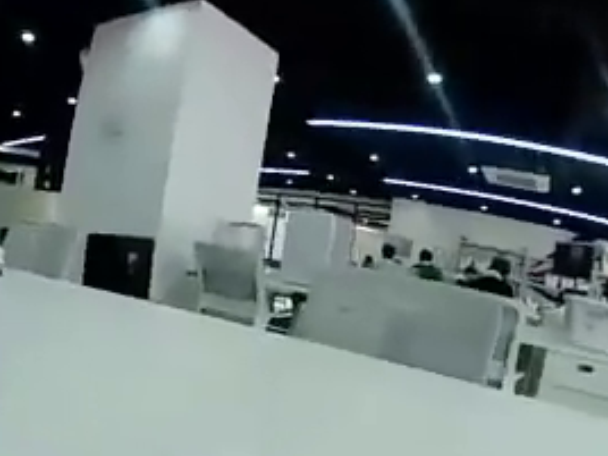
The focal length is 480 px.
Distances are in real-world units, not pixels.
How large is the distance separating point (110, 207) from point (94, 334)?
2433 mm

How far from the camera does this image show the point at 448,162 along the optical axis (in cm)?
533.7

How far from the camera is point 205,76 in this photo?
2.992m

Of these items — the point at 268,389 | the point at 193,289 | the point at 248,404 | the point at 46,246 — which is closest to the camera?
the point at 248,404

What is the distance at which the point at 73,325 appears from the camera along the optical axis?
0.734m

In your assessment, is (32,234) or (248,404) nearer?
(248,404)

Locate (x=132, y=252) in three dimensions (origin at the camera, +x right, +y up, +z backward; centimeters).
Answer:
(-97.2, -12.0, -261.5)

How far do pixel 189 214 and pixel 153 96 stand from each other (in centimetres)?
81.6

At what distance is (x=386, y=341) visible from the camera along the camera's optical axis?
39.13 inches

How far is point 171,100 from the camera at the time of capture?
9.328ft

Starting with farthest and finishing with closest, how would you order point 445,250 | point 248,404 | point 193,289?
point 445,250
point 193,289
point 248,404

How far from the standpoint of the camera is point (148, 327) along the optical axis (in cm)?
82.6

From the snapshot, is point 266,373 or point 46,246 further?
point 46,246

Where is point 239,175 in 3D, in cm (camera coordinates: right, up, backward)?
(-45.8, 38.4, -343.5)

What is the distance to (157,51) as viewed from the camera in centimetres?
293.9

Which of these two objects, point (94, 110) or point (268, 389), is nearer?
point (268, 389)

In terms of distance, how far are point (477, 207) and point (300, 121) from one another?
216.5 centimetres

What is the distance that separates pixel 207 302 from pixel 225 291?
138 millimetres

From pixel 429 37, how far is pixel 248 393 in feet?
11.617

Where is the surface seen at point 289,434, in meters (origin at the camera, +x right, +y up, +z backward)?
(-0.013, -0.199, -0.433)

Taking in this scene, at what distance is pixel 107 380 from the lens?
0.493 meters

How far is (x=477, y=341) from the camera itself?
87.6 cm

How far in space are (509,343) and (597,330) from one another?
0.552 metres
